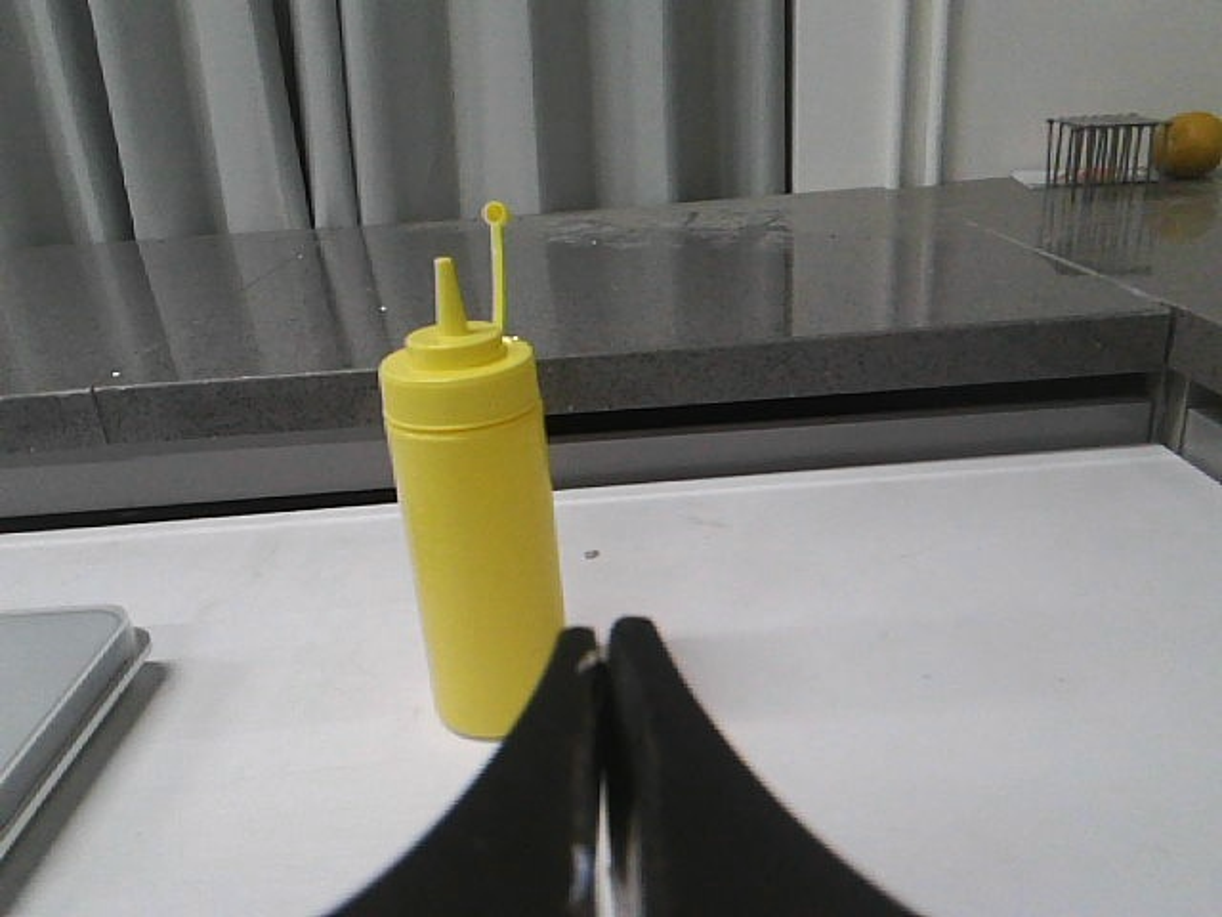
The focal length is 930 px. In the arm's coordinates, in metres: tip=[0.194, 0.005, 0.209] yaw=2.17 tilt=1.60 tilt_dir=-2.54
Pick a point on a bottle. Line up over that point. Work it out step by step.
Bottle: at (472, 516)
Going straight down, the gripper lands: below the picture
Offset right in the picture ≈ -0.065 m
Offset up in the picture ≈ 0.222 m
Picture right, in the arm's axes = (cos(yaw), sin(yaw)) = (cos(2.17), sin(2.17)) = (-0.564, 0.826)
Picture up, in the arm's axes = (-sin(yaw), cos(yaw)) = (-0.826, -0.564)
Move = offset right · picture right + offset up · picture up = -0.065 · (-0.564, 0.826) + 0.222 · (-0.826, -0.564) = (-0.147, -0.179) m
Target = tip + move = (0.194, 0.005) + (-0.147, -0.179) = (0.047, -0.174) m
Distance to move = √((-0.147)² + (-0.179)²) = 0.232 m
Lined up to begin with (within 0.02 m)? 0.232 ≥ 0.02, so no
